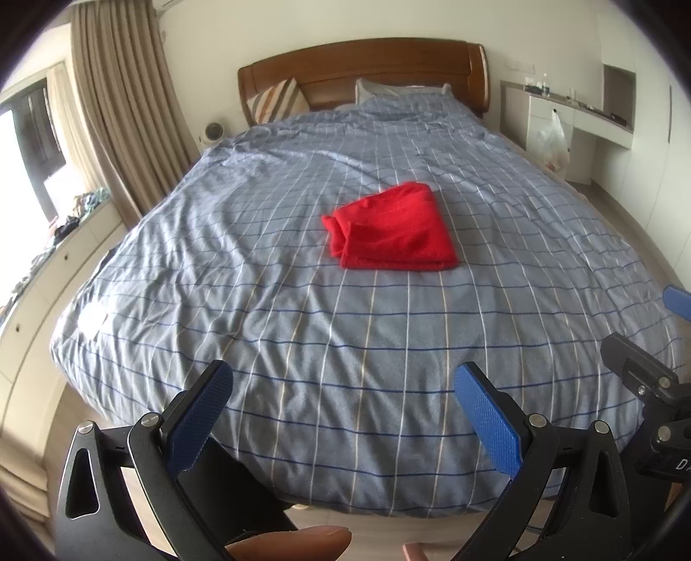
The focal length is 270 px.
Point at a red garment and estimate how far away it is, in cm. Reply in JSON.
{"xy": [391, 229], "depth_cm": 42.4}
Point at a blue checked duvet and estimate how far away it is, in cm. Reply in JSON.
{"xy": [302, 328], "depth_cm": 34.7}
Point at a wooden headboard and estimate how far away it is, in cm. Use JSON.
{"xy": [367, 69], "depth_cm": 133.6}
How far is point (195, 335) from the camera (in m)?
0.36
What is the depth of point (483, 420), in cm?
7.7
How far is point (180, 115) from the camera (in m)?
1.71
